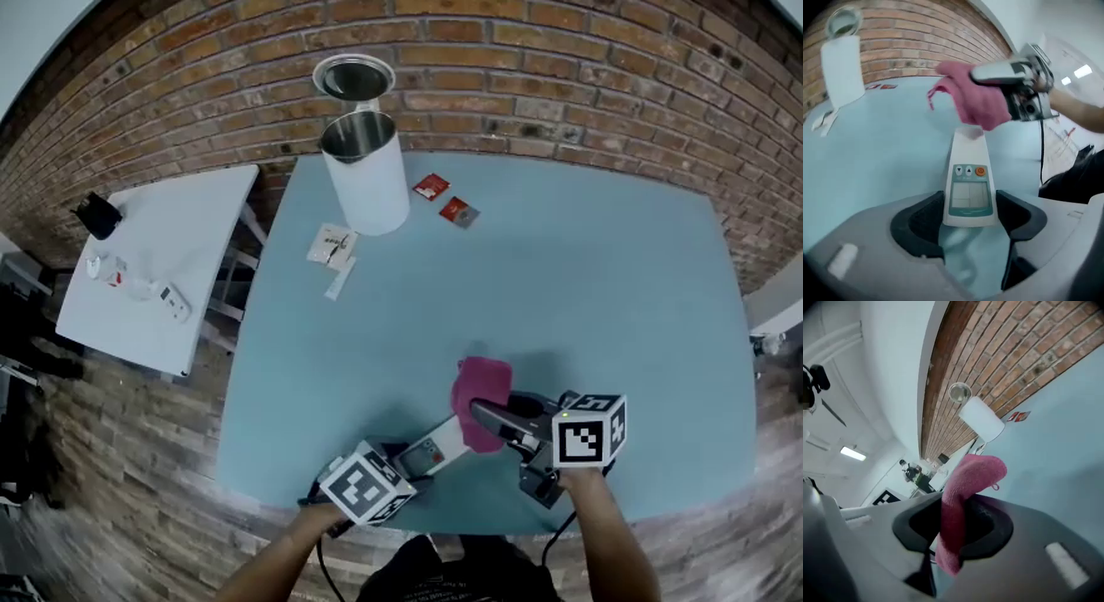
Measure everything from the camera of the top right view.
### Please tell me the depth of the remote @ [969, 189] as seen from the camera. (Unit: inches) Round it. Say it as you would aloud.
four inches

### Please tell me the depth of pixel [1036, 150] as seen from the camera. (Unit: inches) Round it. Say it as you would aloud.
eight inches

### Please tell me the depth of pixel [979, 115] as seen from the camera. (Unit: inches) Round it. Say it as you would aloud.
four inches

### Please tell me the depth of the cloth @ [976, 103] as seen from the camera. (Unit: inches) Round it. Say it as you would aloud.
four inches

### Please tell me the depth of pixel [972, 91] as seen from the camera. (Unit: inches) Round it. Say it as you would aloud.
four inches

### Please tell me the depth of pixel [925, 182] as seen from the camera. (Unit: inches) Round it. Say it as you would aloud.
four inches

### how far away is pixel [972, 222] from the camera in this shot
(Unit: inches) Round it. Say it as you would aloud.
three inches

### Need depth of pixel [973, 115] from the camera. (Unit: inches) Round it. Say it as you would aloud.
four inches

